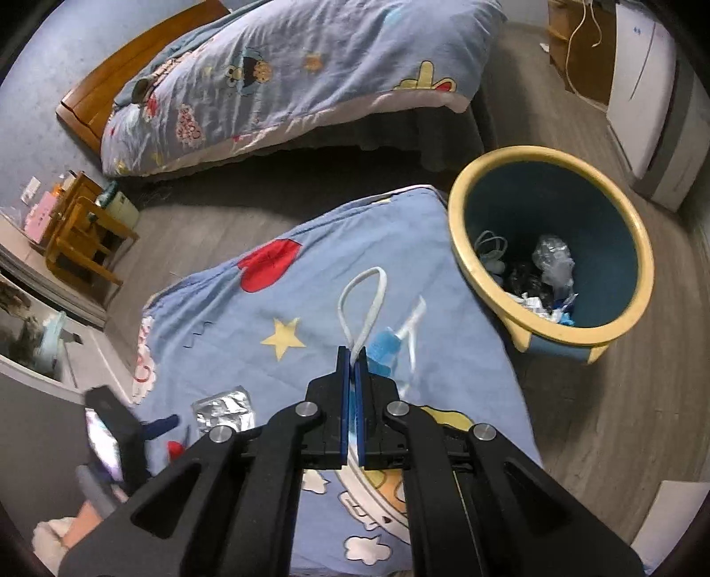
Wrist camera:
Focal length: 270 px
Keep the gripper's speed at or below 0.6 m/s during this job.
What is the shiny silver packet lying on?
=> The blue patterned cloth
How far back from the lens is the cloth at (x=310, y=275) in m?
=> 0.317
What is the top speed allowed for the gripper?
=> 0.6 m/s
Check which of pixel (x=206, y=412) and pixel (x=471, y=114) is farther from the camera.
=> pixel (x=471, y=114)
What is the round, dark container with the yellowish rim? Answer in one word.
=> Bin
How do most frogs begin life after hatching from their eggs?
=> Most frogs begin life as tadpoles that swim in water.
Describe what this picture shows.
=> A black gripper holds a white loop above a blue patterned cloth in a bedroom, with a bed behind and a trash bin to the right.
